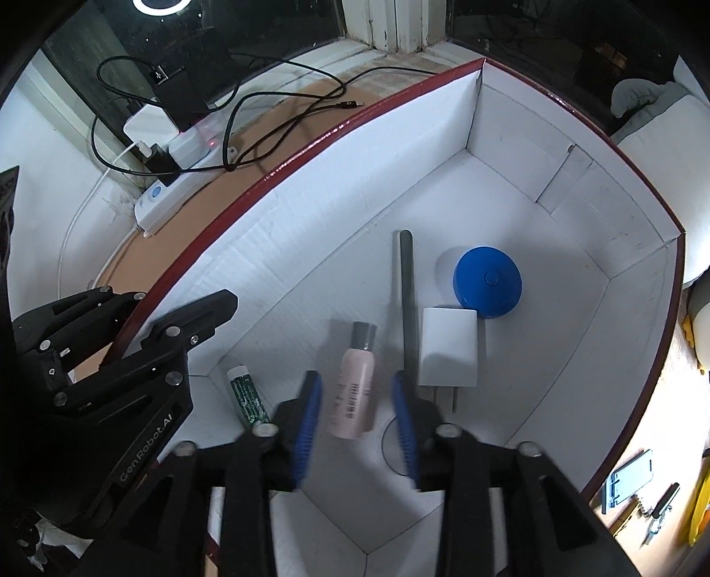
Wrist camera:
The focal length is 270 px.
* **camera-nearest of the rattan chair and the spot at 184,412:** Can't see any rattan chair.
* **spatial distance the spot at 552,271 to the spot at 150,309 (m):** 0.263
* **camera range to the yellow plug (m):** No yellow plug visible.
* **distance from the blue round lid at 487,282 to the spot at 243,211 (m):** 0.150
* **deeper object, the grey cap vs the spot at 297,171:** grey cap
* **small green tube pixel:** 246,393
